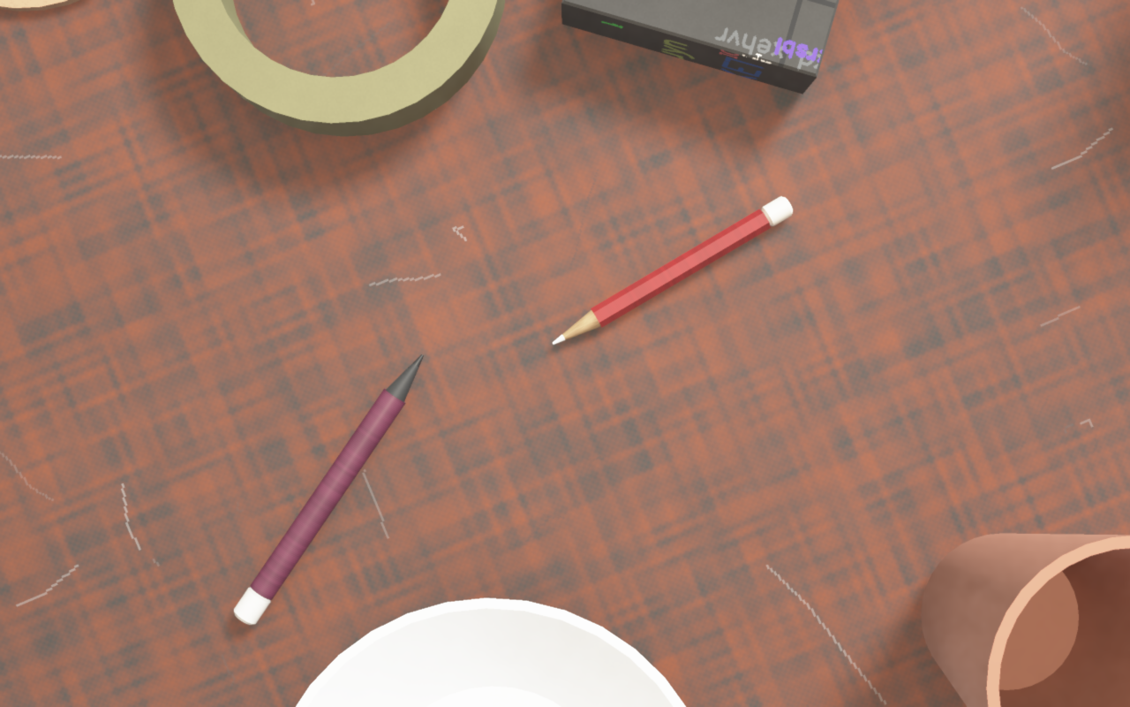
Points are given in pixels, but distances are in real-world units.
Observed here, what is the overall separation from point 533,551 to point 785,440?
0.09 meters

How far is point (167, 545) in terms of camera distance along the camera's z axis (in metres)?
0.46

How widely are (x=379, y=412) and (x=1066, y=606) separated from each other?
22.8 centimetres

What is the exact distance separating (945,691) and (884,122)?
185 millimetres

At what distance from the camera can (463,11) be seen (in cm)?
43.4

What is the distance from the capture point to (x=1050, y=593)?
1.477 ft

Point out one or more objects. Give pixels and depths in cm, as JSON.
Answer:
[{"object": "pen", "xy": [325, 497], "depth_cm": 44.6}]

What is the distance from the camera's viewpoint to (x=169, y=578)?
0.45 meters

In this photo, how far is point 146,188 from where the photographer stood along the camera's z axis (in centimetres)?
45.7

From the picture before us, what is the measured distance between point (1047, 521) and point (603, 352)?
0.504ft

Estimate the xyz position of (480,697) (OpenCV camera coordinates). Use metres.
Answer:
(-0.027, 0.110, 0.450)

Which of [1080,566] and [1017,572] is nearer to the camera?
[1017,572]

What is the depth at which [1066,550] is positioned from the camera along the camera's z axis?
0.35m

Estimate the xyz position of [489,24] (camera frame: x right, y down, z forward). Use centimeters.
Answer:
(-2.3, -10.2, 43.6)

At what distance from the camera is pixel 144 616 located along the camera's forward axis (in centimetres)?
45.4

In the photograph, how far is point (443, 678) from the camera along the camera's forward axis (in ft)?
1.46

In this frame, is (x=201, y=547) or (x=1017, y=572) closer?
(x=1017, y=572)
